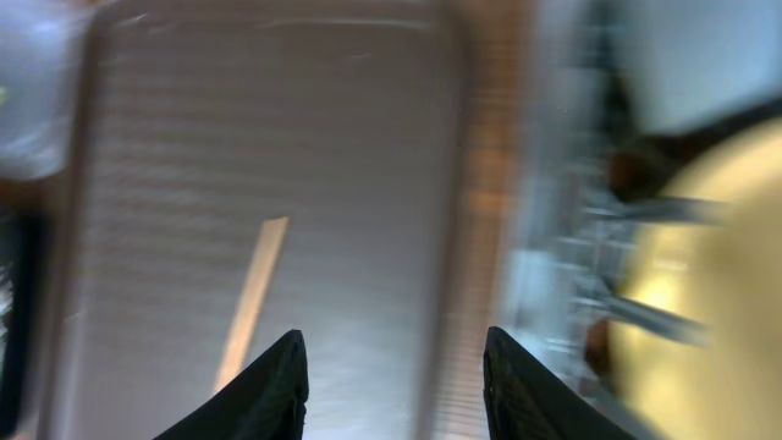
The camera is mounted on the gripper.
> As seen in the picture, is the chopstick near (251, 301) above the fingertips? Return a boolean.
True
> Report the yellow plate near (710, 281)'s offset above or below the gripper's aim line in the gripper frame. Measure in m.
0.04 down
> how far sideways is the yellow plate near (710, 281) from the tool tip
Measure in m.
0.17 to the right
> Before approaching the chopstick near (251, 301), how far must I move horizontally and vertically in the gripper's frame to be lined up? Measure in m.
0.10 to the left and 0.10 down
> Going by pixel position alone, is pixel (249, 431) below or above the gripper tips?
Below
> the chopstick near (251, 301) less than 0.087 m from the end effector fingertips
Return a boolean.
False
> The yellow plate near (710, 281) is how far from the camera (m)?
0.20
